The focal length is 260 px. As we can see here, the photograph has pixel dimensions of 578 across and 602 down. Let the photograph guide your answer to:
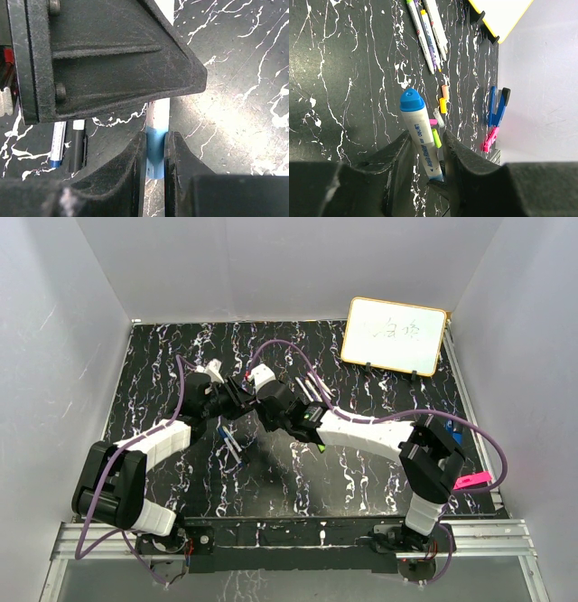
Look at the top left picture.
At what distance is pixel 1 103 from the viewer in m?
0.08

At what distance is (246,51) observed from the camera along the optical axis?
0.828ft

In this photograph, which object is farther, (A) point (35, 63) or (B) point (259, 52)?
(B) point (259, 52)

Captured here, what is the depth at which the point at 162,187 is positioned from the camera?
25.8cm

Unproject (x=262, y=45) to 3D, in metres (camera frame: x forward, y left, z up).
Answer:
(0.251, -0.118, 0.063)

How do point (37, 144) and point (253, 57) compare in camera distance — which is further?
point (37, 144)

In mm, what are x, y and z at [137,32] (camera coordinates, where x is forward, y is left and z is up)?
(110, 3, 32)

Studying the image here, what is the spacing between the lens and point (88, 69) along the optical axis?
0.352 ft

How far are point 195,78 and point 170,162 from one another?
0.170 ft

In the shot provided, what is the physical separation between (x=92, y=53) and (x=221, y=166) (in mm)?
196

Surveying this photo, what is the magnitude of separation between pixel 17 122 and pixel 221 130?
0.677ft

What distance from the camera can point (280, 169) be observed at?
24.4cm

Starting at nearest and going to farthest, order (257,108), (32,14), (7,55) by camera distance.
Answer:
(32,14), (7,55), (257,108)

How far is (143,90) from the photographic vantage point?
12.1cm

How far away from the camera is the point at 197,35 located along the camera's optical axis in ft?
0.85

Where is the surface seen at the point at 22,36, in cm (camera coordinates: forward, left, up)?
(8.3, 3.7, 2.2)

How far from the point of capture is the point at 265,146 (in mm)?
247

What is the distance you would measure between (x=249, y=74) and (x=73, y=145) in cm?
18.7

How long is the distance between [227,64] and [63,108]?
196 millimetres

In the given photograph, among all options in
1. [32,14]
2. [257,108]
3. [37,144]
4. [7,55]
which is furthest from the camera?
[37,144]

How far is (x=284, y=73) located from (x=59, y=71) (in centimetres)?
22.5

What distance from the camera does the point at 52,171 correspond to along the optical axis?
0.893 feet

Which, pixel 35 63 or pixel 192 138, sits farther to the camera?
pixel 192 138
